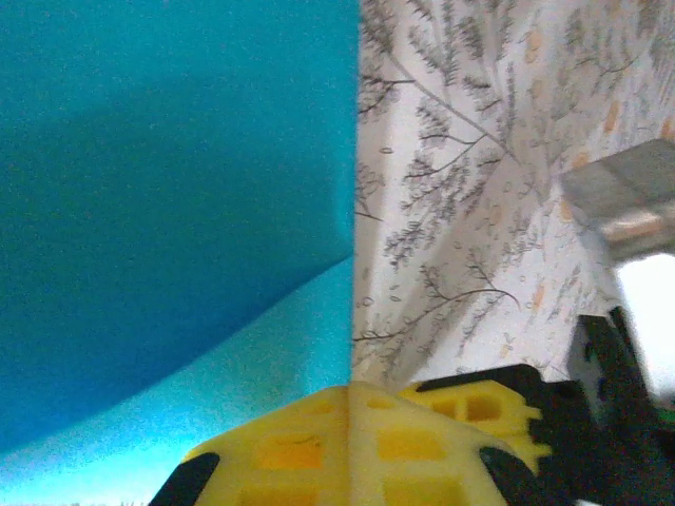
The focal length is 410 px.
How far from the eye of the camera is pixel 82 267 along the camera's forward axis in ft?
0.213

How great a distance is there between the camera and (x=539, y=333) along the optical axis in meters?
0.262

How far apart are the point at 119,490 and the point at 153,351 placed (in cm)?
2.9

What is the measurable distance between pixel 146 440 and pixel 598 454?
0.329 ft

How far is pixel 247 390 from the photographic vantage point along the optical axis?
96mm

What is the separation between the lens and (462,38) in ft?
0.412

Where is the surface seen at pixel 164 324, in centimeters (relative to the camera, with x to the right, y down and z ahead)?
(-3.3, 1.3, 7.7)

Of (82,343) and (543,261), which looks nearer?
(82,343)

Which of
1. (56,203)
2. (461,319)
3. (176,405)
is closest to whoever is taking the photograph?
(56,203)

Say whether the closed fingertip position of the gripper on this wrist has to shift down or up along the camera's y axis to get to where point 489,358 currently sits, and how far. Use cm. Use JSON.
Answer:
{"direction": "down", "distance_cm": 2.0}

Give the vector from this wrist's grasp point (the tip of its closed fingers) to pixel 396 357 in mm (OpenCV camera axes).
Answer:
(18, 3, 53)

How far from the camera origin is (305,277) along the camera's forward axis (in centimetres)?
10.2

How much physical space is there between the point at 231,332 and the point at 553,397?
9.0 centimetres

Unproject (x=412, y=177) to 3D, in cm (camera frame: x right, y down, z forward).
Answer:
(2.2, -2.3, 12.7)

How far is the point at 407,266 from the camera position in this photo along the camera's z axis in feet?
0.449

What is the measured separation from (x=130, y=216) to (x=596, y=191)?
9.2cm

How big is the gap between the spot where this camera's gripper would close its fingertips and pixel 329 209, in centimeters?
4.6

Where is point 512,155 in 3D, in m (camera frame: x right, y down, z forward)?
(0.071, -0.041, 0.169)

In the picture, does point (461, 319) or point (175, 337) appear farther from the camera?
point (461, 319)

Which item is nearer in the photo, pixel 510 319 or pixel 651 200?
pixel 651 200

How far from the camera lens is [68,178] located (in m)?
0.061

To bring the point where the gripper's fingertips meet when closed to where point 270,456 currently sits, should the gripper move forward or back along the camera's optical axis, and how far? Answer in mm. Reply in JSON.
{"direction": "back", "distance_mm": 24}

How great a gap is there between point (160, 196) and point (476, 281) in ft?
0.458

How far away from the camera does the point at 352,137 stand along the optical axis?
0.339ft

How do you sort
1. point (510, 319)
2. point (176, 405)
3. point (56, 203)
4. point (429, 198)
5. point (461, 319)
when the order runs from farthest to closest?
point (510, 319), point (461, 319), point (429, 198), point (176, 405), point (56, 203)

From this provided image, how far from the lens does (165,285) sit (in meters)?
0.075

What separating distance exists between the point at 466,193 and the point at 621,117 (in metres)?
0.189
